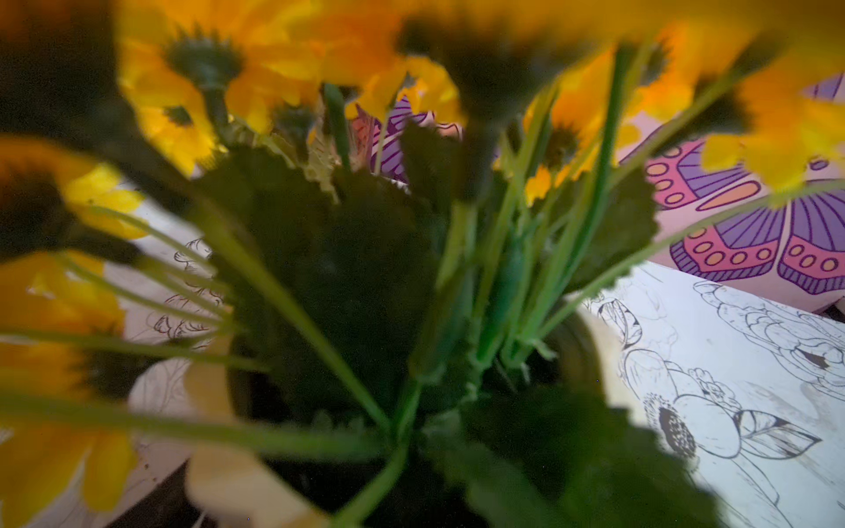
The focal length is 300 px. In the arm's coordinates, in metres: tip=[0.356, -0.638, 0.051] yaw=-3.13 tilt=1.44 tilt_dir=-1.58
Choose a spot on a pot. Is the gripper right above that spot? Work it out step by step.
Pot: pixel (236, 488)
Where the gripper would land: (396, 475)
Offset right in the picture: about -0.033 m
Offset up in the picture: about -0.031 m
Picture right, in the arm's axes = (cos(yaw), sin(yaw)) = (cos(-3.13), sin(-3.13)) = (-1.000, -0.012)
Picture up, in the arm's axes = (-sin(yaw), cos(yaw)) = (0.012, -1.000)
Move = offset right * picture right + offset up * picture up = -0.033 * (-1.000, -0.012) + (-0.031) * (0.012, -1.000) = (0.033, 0.031) m
Goal = tip + move = (0.356, -0.638) + (0.033, 0.031) = (0.389, -0.607) m
Distance to move = sqrt(0.033^2 + 0.031^2) = 0.045 m
Lined up (within 0.02 m)? 0.045 >= 0.02, so no
